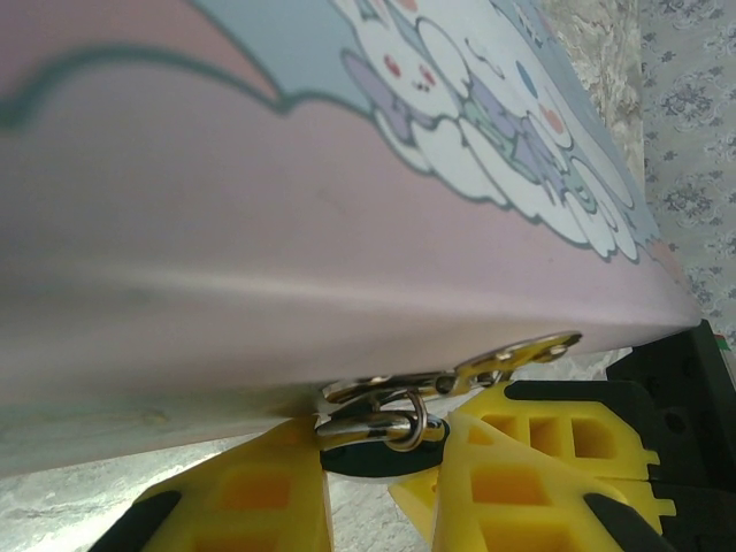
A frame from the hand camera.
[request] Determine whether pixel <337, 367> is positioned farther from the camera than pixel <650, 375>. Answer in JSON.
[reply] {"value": false}
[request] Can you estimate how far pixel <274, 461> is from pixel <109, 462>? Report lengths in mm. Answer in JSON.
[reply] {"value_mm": 84}
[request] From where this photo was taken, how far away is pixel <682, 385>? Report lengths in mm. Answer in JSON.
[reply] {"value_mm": 130}
